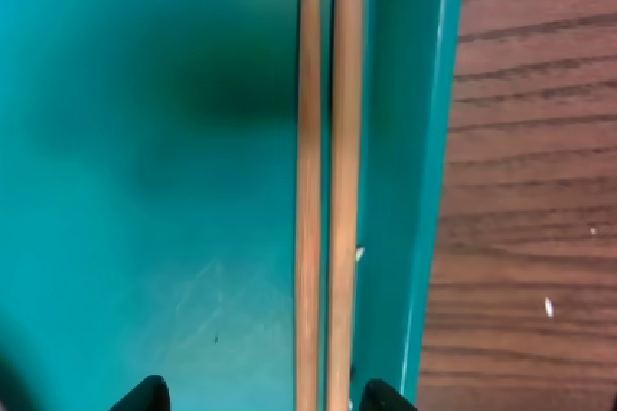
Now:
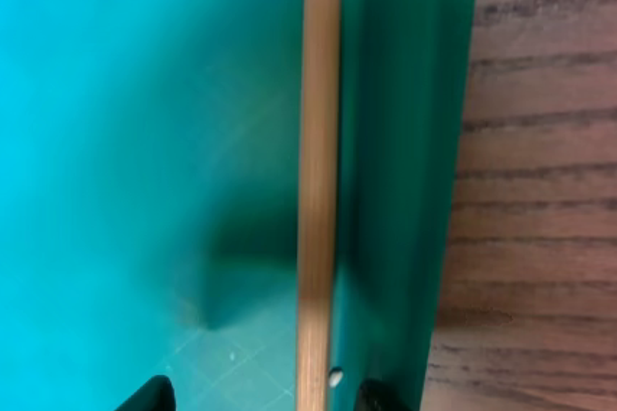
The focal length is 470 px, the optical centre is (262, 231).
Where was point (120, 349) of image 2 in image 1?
[173, 257]
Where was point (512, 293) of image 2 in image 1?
[482, 170]
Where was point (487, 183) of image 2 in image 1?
[462, 86]
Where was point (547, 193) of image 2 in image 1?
[502, 91]
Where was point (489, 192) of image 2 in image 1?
[463, 93]
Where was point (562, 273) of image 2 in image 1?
[515, 151]
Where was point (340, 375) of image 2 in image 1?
[361, 252]
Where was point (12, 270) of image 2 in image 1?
[70, 195]
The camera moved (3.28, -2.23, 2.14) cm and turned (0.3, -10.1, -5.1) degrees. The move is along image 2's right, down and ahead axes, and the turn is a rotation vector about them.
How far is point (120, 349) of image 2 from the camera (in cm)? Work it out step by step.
In image 1: (173, 257)
Lens distortion: small
With the camera's turn undone = (173, 257) rotated by (-0.3, 10.1, 5.1) degrees = (255, 255)
Shift in x = 255 - 120 = 135 px
Pixels from centre = 255 - 262 = -7 px
Depth = (focal length * move right - pixels from centre * move ahead) / shift = (470 * 3.28 - (-7) * 2.14) / 135 = (1541.6 - (-14.98)) / 135 = 1556.58 / 135 = 11.5 cm
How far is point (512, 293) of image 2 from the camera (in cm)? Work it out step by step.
In image 1: (482, 170)
Lens distortion: small
With the camera's turn undone = (482, 170) rotated by (-0.3, 10.1, 5.1) degrees = (598, 192)
Shift in y = 192 - 293 = -101 px
Pixels from centre = 192 - 231 = -39 px
Depth = (focal length * move down - pixels from centre * move ahead) / shift = (470 * (-2.23) - (-39) * 2.14) / (-101) = (-1048.1 - (-83.46)) / (-101) = -964.64 / (-101) = 9.6 cm
